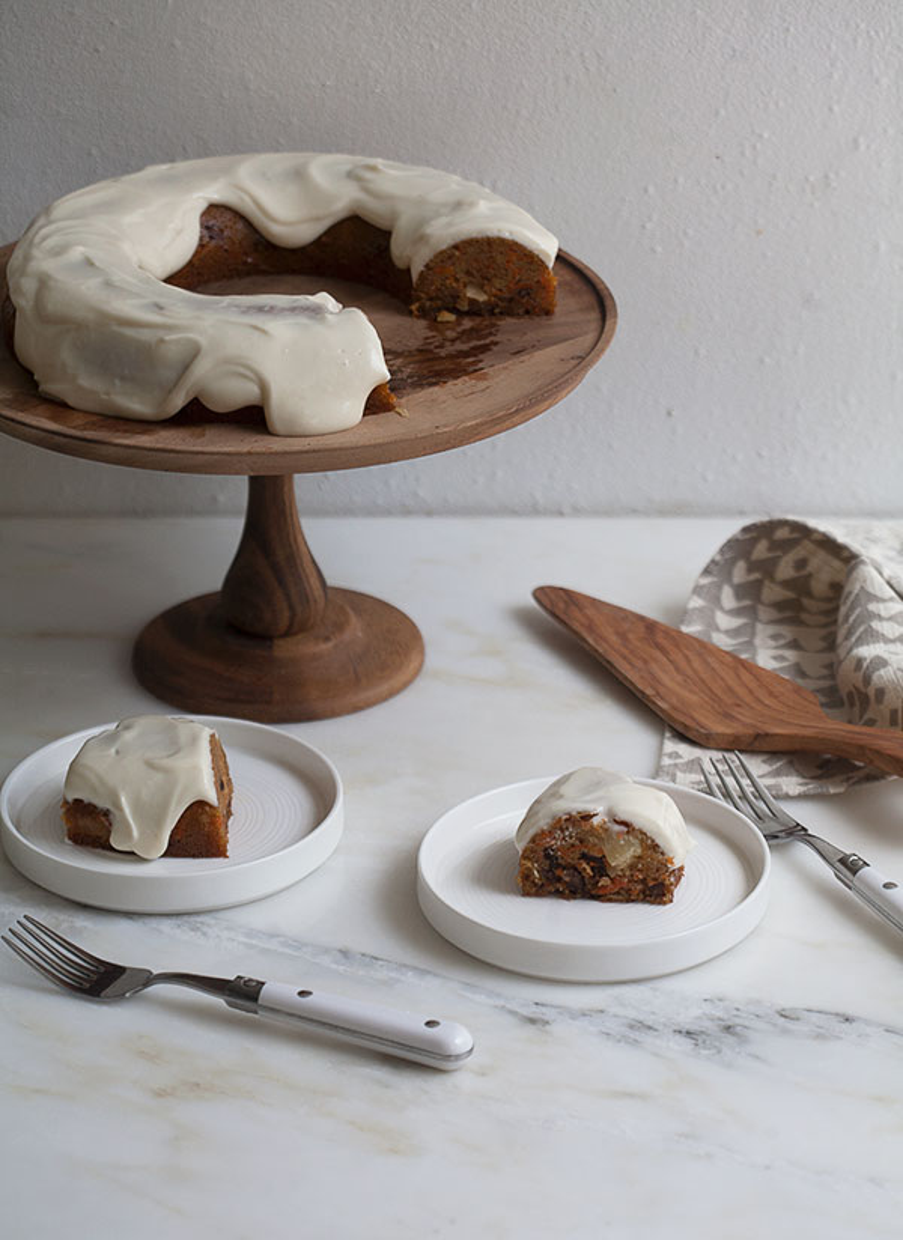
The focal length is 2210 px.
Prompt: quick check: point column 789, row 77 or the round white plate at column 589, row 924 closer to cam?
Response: the round white plate at column 589, row 924

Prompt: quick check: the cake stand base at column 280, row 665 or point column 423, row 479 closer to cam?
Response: the cake stand base at column 280, row 665

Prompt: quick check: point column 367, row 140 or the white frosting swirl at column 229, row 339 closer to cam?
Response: the white frosting swirl at column 229, row 339

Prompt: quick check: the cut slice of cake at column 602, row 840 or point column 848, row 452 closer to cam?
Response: the cut slice of cake at column 602, row 840

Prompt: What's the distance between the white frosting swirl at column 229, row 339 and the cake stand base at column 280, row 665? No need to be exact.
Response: 0.22 meters

